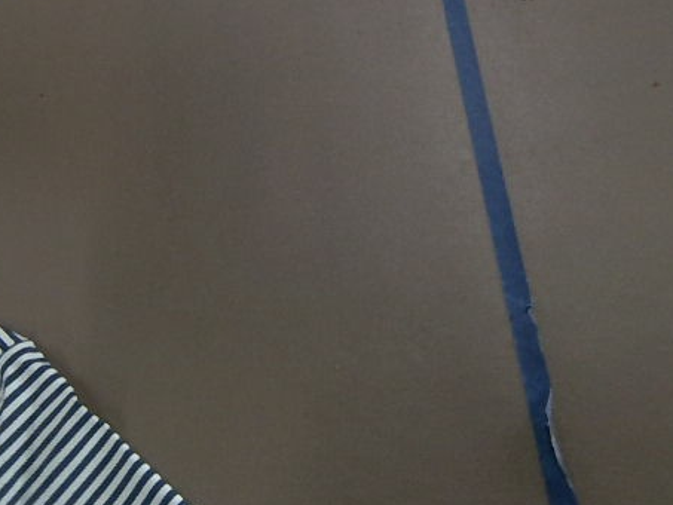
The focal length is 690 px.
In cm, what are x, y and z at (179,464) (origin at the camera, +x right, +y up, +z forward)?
(-6.4, -8.6, 27.9)

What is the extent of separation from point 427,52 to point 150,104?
13.8 centimetres

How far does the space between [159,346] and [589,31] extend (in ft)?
0.784

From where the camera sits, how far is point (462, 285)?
286 millimetres

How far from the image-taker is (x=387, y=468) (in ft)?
0.877

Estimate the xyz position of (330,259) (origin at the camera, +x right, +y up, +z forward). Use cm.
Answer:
(-0.3, -0.3, 29.8)

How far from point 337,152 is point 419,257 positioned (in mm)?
63

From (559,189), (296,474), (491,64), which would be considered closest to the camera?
(296,474)

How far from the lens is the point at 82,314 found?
30.5cm

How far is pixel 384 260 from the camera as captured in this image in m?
0.294

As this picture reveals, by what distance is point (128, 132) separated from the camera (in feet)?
1.092

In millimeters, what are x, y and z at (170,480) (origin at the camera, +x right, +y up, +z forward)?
(-67, -92, 277)

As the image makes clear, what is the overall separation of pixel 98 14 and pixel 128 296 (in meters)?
0.163

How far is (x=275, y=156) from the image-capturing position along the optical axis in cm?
31.8

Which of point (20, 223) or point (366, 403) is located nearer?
point (366, 403)

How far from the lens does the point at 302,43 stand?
0.336 meters

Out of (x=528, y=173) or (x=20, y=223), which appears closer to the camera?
(x=528, y=173)

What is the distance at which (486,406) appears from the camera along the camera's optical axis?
270 mm

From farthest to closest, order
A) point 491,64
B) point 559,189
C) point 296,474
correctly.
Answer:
point 491,64, point 559,189, point 296,474

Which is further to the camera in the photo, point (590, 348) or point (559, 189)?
point (559, 189)

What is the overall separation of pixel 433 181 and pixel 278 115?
0.265 ft

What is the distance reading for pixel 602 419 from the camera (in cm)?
26.3

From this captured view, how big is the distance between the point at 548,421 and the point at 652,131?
5.14 inches
